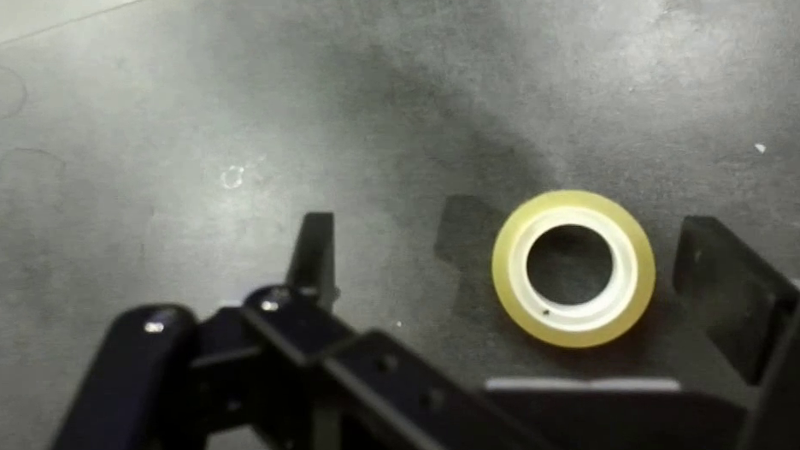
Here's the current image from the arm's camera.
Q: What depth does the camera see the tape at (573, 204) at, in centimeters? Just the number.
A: 18.6
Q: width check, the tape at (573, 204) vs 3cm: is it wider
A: Yes.
